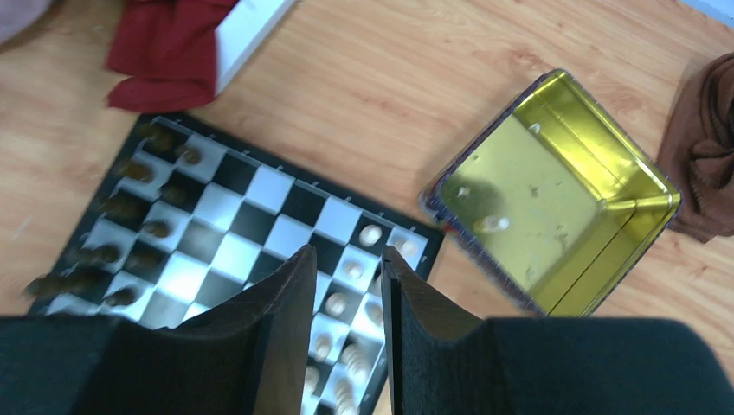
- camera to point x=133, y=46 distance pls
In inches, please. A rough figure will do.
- 12 in
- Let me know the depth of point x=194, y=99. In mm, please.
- 300 mm
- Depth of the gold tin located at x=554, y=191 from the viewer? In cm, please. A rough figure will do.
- 37 cm
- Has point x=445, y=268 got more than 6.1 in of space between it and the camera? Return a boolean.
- true
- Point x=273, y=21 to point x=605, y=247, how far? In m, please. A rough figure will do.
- 0.38 m
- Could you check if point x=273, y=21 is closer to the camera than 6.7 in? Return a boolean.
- false
